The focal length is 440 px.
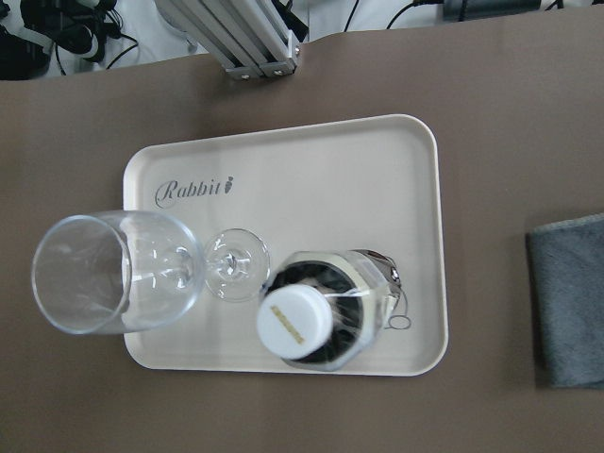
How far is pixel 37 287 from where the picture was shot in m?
0.231

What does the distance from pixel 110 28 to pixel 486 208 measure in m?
0.521

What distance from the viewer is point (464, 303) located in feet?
1.181

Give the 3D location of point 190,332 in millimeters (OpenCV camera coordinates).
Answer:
(-110, 105, 426)

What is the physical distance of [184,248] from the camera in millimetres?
280

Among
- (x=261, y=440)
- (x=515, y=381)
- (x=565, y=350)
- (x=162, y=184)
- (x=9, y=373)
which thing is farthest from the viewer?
(x=9, y=373)

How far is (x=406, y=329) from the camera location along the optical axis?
14.55 inches

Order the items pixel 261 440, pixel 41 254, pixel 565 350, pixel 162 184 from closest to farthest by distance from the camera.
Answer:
pixel 41 254, pixel 565 350, pixel 261 440, pixel 162 184

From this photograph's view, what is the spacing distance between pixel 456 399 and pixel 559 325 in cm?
10.0

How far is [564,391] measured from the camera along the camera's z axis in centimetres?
33.5

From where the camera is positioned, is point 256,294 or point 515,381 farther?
point 256,294

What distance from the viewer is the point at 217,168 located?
0.429 m

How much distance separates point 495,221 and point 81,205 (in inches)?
16.29

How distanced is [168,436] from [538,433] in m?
0.328

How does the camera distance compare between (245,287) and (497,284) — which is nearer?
(497,284)

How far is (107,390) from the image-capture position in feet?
1.465

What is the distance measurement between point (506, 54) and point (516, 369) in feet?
0.847

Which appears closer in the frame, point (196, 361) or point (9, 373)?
point (196, 361)

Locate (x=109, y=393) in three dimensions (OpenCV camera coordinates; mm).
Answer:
(-199, 172, 446)

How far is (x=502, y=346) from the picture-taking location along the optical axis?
350mm

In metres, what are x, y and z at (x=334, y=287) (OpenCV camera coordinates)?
(0.015, 0.030, 0.211)

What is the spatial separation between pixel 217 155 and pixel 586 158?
0.320 meters

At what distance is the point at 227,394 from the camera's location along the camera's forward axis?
0.410 meters
